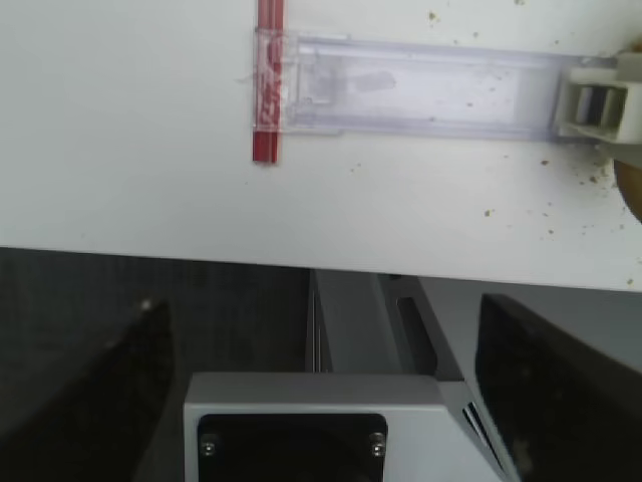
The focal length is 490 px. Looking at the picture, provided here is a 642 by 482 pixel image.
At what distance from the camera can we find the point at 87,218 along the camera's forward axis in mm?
215

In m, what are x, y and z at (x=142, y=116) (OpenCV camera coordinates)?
(-0.073, -0.041, 0.202)

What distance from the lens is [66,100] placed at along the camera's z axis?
0.200 meters

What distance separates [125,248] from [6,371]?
1.069 meters

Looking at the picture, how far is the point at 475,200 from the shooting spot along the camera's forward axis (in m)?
0.215

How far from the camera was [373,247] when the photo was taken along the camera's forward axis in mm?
221

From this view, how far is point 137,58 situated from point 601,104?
173mm

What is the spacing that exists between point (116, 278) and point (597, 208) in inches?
36.98

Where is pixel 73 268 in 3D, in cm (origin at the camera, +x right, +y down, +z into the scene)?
(-48.9, 10.0, 97.4)

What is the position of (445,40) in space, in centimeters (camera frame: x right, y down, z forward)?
(4.9, -7.0, 19.5)

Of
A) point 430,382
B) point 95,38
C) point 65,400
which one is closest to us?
point 65,400

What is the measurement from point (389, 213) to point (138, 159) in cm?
10.9

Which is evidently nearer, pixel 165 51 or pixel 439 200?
pixel 165 51

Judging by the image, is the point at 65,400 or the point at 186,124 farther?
the point at 186,124

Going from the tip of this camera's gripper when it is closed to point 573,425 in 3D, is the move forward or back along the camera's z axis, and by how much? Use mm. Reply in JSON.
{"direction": "back", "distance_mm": 41}

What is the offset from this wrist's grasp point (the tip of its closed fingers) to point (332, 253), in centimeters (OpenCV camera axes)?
(0.4, -1.2, 10.0)

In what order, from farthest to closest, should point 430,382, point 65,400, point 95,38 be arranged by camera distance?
1. point 430,382
2. point 95,38
3. point 65,400

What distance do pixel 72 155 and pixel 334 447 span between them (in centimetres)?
16.2

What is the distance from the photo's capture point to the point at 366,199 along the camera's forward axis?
0.214 meters

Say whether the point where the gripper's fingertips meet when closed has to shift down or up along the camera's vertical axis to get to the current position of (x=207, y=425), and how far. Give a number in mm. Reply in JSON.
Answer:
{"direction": "down", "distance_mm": 59}

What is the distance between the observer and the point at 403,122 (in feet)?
0.668

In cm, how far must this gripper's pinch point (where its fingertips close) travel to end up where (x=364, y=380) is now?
12.5

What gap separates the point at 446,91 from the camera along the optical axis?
20.0 cm

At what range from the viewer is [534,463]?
0.094m

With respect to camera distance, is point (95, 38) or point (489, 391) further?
point (95, 38)

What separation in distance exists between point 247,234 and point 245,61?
0.073m

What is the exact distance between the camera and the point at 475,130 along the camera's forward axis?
205 millimetres
